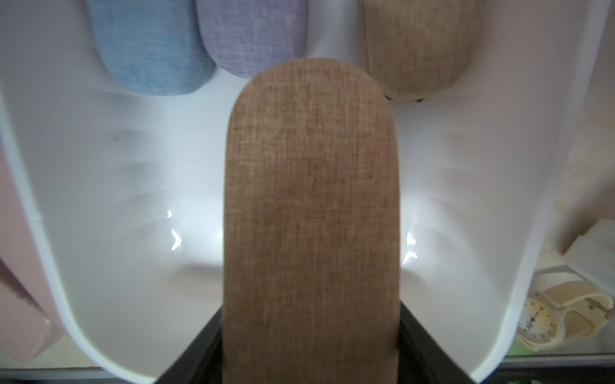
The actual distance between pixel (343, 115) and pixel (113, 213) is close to 16 cm.
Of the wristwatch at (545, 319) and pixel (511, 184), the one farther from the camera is the wristwatch at (545, 319).
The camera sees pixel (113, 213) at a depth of 14 cm.
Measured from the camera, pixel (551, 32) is 9 cm away.
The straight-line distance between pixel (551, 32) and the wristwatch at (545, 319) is 19 cm.
